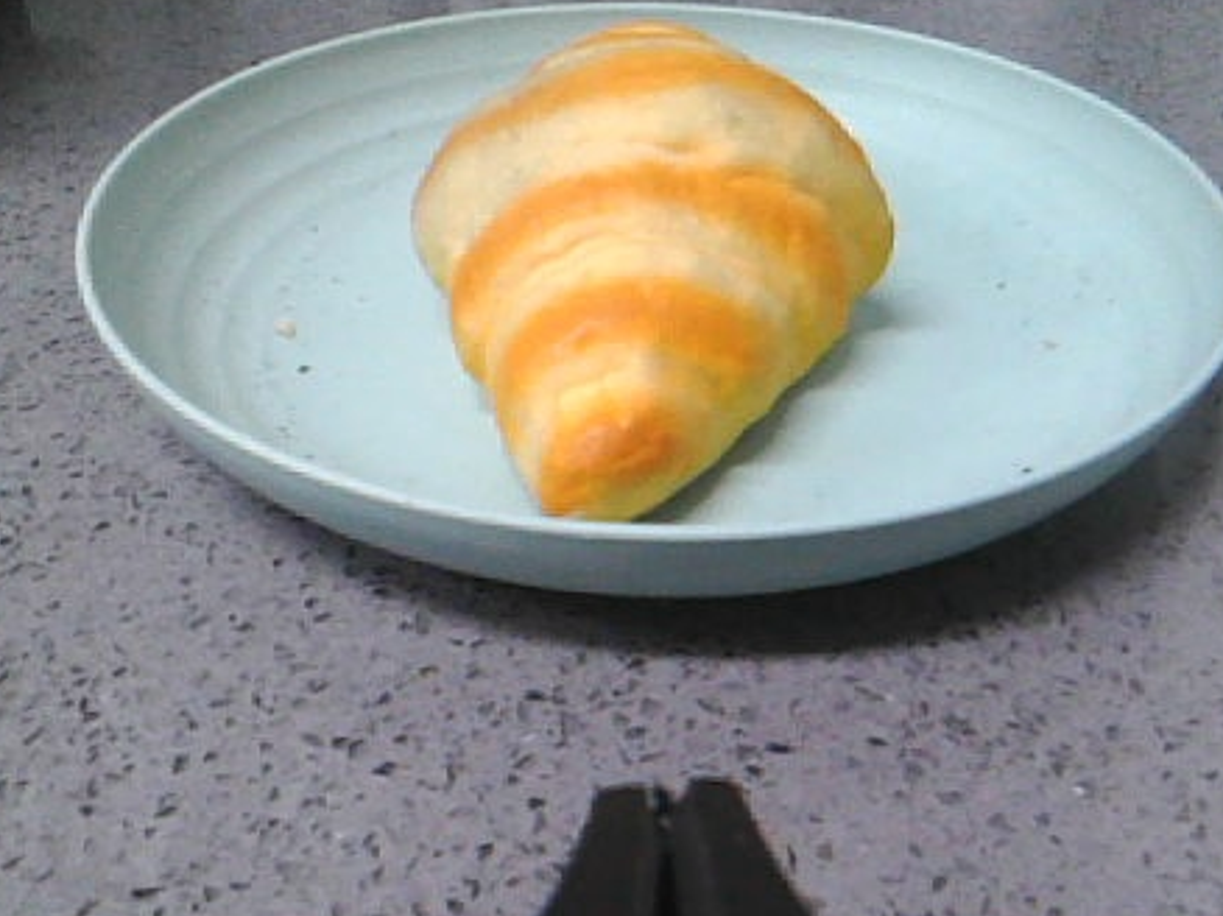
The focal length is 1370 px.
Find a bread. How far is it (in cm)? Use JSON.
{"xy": [649, 263], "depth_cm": 20.7}
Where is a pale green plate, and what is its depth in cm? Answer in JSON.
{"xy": [227, 294], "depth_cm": 25.4}
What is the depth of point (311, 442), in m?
0.224
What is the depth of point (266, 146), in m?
0.283
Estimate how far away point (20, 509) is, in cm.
21.3
